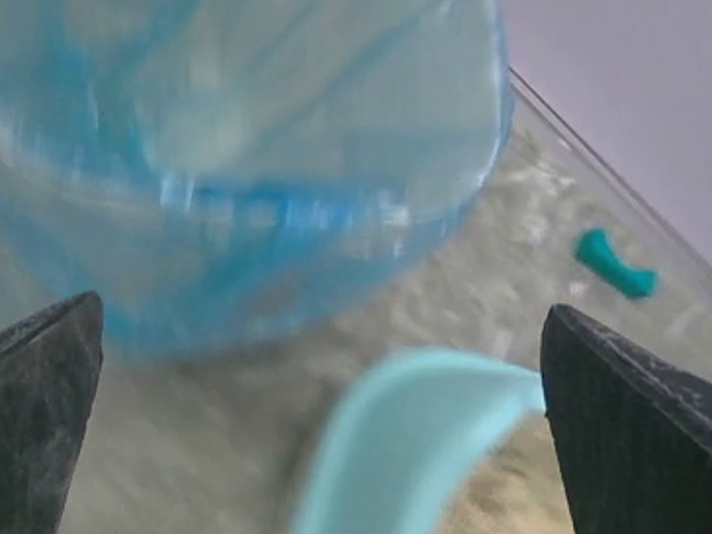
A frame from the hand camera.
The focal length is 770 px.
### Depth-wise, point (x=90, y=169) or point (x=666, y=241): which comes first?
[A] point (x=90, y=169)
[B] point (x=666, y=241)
[A]

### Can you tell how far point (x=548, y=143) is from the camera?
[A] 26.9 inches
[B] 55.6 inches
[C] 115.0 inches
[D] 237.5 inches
[A]

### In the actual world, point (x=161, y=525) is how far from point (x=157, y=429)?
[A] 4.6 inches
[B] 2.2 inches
[B]

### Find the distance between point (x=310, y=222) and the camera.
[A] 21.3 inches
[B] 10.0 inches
[B]

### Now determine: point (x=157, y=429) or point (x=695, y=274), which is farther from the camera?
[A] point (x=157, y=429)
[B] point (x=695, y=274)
[B]

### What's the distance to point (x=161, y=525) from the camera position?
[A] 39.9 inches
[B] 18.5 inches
[B]

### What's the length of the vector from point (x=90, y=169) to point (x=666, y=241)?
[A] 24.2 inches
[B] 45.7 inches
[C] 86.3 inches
[A]

